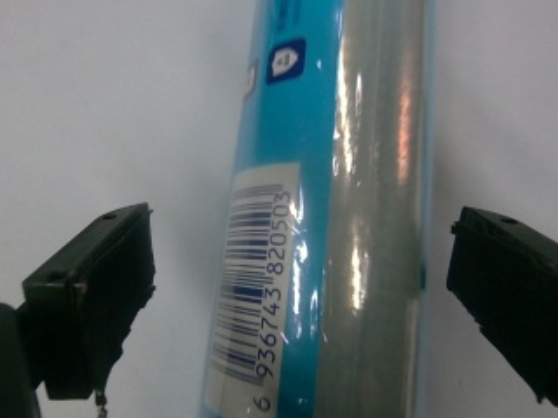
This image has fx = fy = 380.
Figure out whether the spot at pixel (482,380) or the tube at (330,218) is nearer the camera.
the tube at (330,218)
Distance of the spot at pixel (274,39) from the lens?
107 mm
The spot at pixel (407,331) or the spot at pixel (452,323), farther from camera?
the spot at pixel (452,323)
